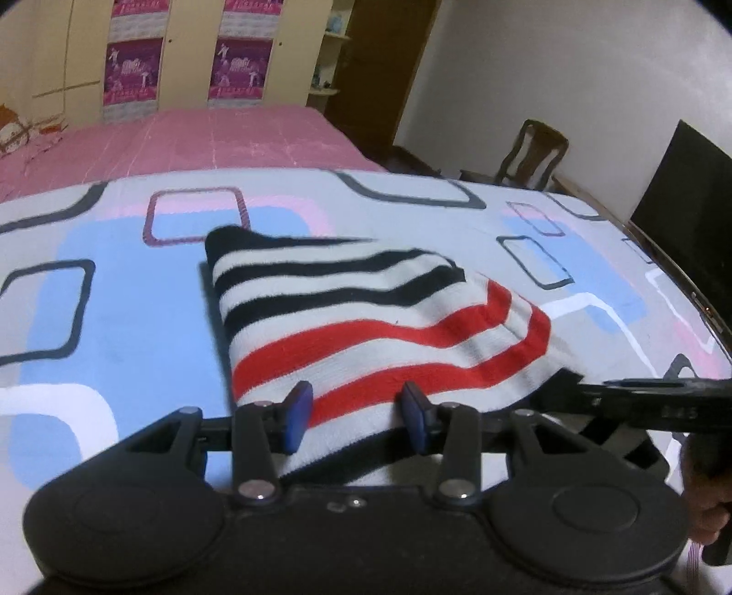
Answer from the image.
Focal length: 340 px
1. How far does the patterned bedspread near [119, 293] lie from the point of view of this shot?
Around 217 mm.
2. Range to pixel [316, 246]?
Around 260 mm.
3. Give me the range from the camera to the striped garment near [366, 321].
Around 206 mm.
4. Depth to pixel [481, 131], please.
Around 2453 mm.
5. Guess how far the wardrobe near [183, 51] is from the lens.
Around 1518 mm.
6. Figure out the depth difference between the pink cover near [206, 137] and the closer pixel [164, 321]
Around 925 mm.
7. How far off is pixel [500, 122] from whoever took this picture?
Around 2264 mm.
